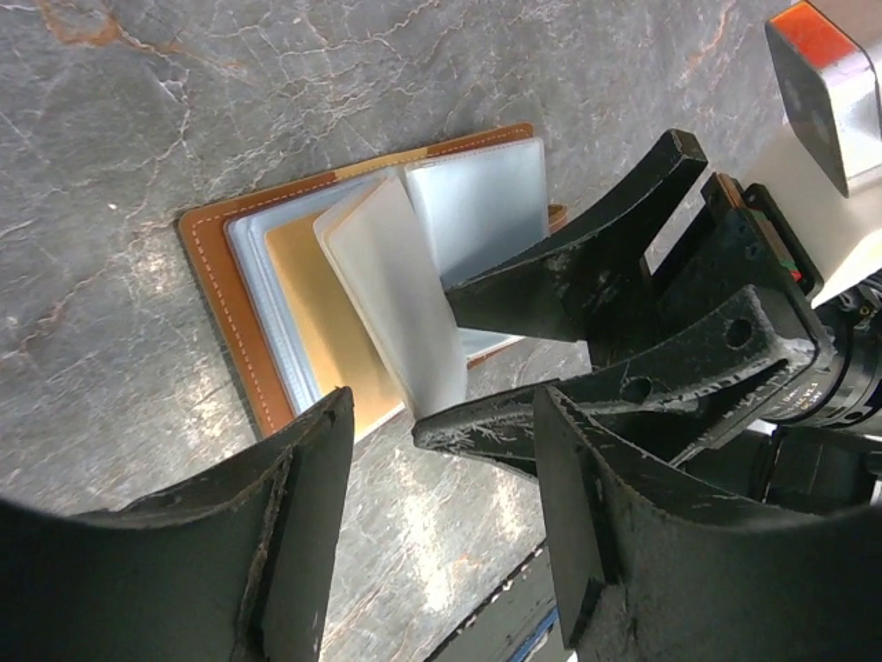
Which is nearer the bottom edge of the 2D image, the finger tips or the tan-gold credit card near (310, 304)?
the finger tips
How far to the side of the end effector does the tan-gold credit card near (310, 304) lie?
left 4.7 cm
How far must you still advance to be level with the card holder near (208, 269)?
approximately 4.4 cm
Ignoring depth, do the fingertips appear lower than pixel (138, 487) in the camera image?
no
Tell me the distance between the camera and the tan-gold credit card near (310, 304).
approximately 19.2 cm
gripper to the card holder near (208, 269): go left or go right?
left
